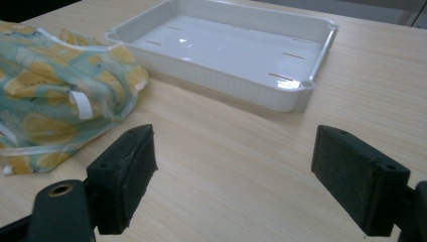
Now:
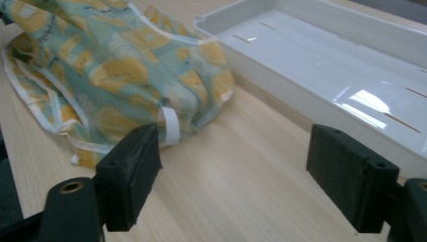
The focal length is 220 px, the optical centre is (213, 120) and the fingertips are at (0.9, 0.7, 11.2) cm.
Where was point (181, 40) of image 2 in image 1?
[92, 50]
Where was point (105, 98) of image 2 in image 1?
[26, 107]
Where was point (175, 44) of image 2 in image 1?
[87, 54]
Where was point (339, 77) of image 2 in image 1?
[235, 55]
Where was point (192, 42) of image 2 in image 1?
[103, 50]
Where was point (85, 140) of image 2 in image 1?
[13, 147]
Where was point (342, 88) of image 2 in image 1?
[238, 63]
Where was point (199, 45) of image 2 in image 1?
[110, 51]
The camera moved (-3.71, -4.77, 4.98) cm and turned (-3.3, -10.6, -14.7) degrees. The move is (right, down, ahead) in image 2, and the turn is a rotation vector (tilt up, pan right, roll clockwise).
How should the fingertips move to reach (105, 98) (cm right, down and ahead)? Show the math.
Match in image 1: (26, 107)
Lens distortion: small
With the camera's turn undone = (26, 107) rotated by (3.3, 10.6, 14.7) degrees = (95, 60)
Parallax in y = 60 - 98 = -38 px
Pixels from centre = 60 - 120 = -60 px
Depth = (focal length · move down - pixels from centre · move ahead) / parallax = (220 · (-4.77) - (-60) · 4.98) / (-38) = (-1049.4 - (-298.8)) / (-38) = -750.6 / (-38) = 19.8 cm
Right of the camera = (x - centre x) · depth / focal length = (105 - 213) · 19.8 / 220 = -9.7 cm
Down from the camera = (y - centre y) · depth / focal length = (98 - 120) · 19.8 / 220 = -2.0 cm
Offset = (right, down, depth) - fingertips = (-9.7, -2.0, 19.8) - (0.9, 0.7, 11.2) = (-10.6, -2.7, 8.6) cm
Between the fingers? no
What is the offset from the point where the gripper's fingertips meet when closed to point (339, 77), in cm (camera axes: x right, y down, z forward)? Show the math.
Match in image 1: (235, 55)
Lens distortion: small
With the camera's turn undone = (235, 55) rotated by (3.3, 10.6, 14.7) degrees = (297, 52)
Parallax in x = 297 - 339 = -42 px
Pixels from centre = 297 - 213 = 84 px
Depth = (focal length · move right - pixels from centre · move ahead) / parallax = (220 · (-3.71) - 84 · 4.98) / (-42) = (-816.2 - 418.32) / (-42) = -1234.52 / (-42) = 29.4 cm
Right of the camera ≈ 17.2 cm
Down from the camera ≈ -5.9 cm
Offset = (right, down, depth) - fingertips = (17.2, -5.9, 29.4) - (0.9, 0.7, 11.2) = (16.3, -6.6, 18.2) cm
Between the fingers? no
